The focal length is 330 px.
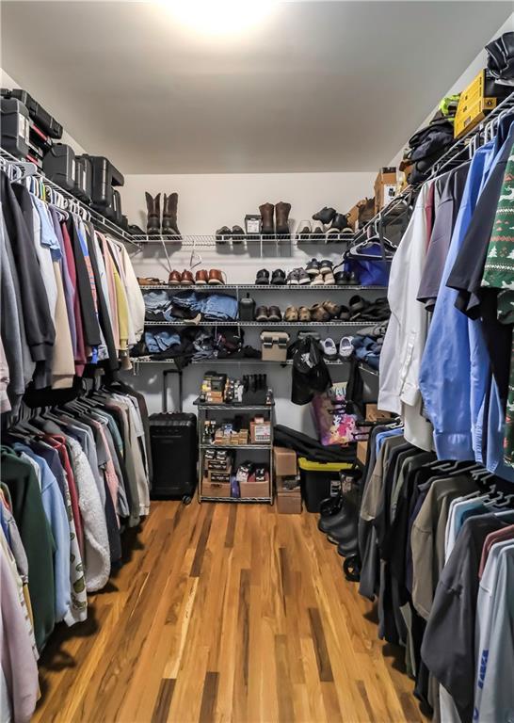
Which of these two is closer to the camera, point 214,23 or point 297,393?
point 214,23

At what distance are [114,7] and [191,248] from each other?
1.69 m

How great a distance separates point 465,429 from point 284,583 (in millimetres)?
1430

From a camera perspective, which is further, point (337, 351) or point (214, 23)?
point (337, 351)

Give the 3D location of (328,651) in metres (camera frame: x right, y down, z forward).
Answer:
(0.30, 1.25, 1.43)

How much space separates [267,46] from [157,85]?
676 millimetres

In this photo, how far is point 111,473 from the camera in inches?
69.6

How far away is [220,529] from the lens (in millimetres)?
2336

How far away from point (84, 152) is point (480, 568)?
3.45 metres

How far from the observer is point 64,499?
4.54 ft

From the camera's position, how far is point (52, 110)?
2.19m

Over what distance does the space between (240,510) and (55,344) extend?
6.16ft

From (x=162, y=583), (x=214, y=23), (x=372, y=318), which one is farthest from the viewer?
(x=372, y=318)

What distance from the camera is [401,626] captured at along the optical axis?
127cm

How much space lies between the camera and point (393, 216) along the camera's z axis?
6.79 ft

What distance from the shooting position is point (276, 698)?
1.25m

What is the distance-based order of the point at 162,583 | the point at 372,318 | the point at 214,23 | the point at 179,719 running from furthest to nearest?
the point at 372,318 > the point at 162,583 > the point at 214,23 > the point at 179,719

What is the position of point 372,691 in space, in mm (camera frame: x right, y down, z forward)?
(440, 1258, 1274)

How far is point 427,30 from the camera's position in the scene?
158cm

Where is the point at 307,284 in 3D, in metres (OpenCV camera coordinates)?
(0.41, -0.63, 2.75)

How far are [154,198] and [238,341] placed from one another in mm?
1464

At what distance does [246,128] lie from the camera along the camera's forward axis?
7.68 ft

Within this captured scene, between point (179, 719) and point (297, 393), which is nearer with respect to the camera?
point (179, 719)
